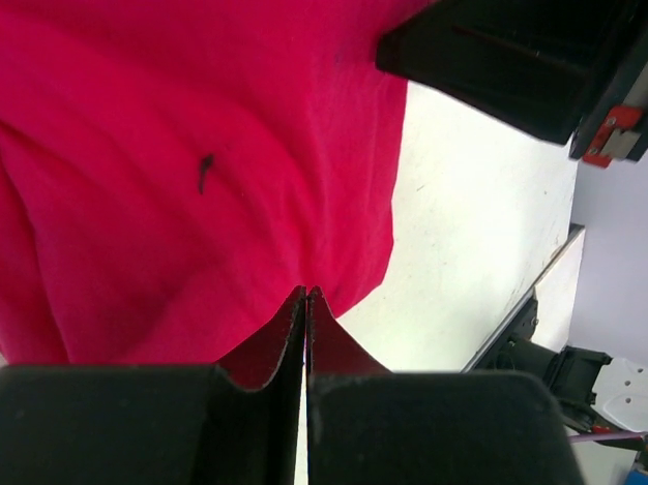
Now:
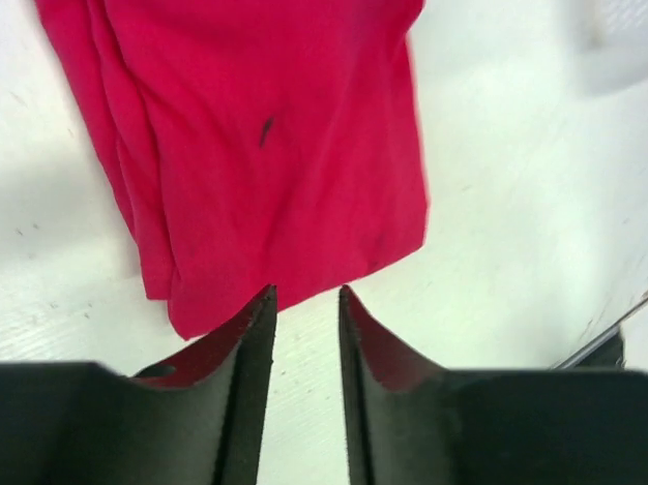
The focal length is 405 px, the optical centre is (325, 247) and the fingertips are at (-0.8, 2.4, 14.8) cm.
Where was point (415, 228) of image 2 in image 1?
[378, 269]
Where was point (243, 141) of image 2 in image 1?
[178, 190]
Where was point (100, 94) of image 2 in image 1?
out of view
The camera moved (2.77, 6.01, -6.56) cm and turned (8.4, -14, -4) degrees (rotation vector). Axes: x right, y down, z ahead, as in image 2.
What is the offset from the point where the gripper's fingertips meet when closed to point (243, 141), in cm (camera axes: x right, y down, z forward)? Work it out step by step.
In image 1: (178, 190)
Lens distortion: small
Without the rotation = (178, 190) rotated by (-8.4, 14, 4) degrees = (286, 245)
Parallax in y = 245 − 141 = 104 px
Pixels from centre = 245 − 247 = -2 px
Depth = (focal length × move down − pixels from centre × move ahead) / parallax = (405 × 6.01 − (-2) × (-6.56)) / 104 = (2434.05 − 13.12) / 104 = 2420.93 / 104 = 23.3 cm
Right of the camera = (x − centre x) × depth / focal length = (243 − 325) × 23.3 / 405 = -4.7 cm
Down from the camera = (y − centre y) × depth / focal length = (141 − 247) × 23.3 / 405 = -6.1 cm
Offset = (right, down, depth) − fingertips = (-4.7, -6.1, 23.3) − (-0.8, 2.4, 14.8) = (-3.9, -8.5, 8.5) cm
Between the fingers? no
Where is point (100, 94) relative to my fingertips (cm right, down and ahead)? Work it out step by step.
In image 1: out of view, so can't triangulate
Depth ≈ 19.9 cm
Right of the camera ≈ -11.2 cm
Down from the camera ≈ -7.6 cm
Offset = (right, down, depth) − fingertips = (-11.2, -7.6, 19.9) − (-0.8, 2.4, 14.8) = (-10.4, -10.0, 5.1) cm
Between the fingers? no
